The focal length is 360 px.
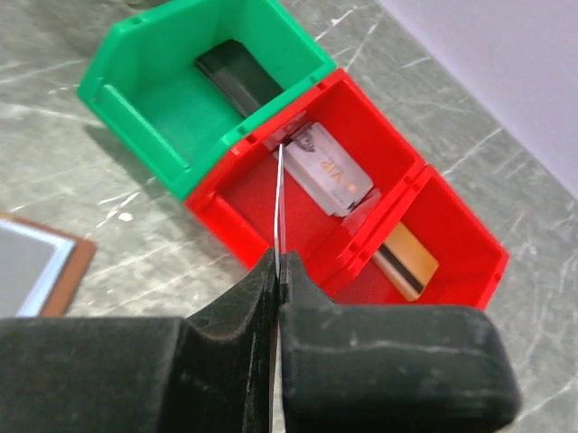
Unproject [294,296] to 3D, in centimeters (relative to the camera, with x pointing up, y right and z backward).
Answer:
(-2.1, 0.0, -9.3)

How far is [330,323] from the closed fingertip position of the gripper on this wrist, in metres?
0.117

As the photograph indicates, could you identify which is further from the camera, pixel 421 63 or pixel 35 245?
pixel 421 63

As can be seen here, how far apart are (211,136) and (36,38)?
0.169 meters

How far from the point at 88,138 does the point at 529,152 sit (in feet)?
1.908

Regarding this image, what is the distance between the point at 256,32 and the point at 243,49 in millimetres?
25

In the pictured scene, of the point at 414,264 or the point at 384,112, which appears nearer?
the point at 414,264

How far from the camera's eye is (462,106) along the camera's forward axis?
50.5 cm

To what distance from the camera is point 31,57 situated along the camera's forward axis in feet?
0.983

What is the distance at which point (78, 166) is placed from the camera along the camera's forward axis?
0.287 metres

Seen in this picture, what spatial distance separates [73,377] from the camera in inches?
1.19

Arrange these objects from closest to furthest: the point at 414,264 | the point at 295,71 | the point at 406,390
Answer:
the point at 406,390, the point at 295,71, the point at 414,264

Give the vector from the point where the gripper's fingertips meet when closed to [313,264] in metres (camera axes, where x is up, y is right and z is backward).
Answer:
(-0.026, 0.018, -0.151)

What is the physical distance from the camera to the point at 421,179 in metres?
0.315

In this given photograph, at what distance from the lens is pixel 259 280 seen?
0.107 meters

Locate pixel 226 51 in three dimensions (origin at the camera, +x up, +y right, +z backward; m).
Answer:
(0.163, -0.070, -0.354)

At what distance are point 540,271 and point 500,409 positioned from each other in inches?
20.97

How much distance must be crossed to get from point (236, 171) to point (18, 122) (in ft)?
0.582

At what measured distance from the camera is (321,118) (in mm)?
361

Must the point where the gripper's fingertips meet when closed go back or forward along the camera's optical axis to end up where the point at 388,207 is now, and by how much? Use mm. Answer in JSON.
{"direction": "forward", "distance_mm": 148}

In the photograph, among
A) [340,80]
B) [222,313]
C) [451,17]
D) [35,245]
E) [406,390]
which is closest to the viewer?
[406,390]

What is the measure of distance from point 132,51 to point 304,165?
17.5 centimetres

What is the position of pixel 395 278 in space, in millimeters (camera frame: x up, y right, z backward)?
(-65, 100, -359)

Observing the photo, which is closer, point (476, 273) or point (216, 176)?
point (216, 176)

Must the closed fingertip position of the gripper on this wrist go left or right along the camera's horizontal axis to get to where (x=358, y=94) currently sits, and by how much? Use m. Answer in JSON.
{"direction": "right", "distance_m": 0.060}

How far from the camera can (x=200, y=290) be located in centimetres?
29.5

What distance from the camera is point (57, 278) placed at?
0.837 feet
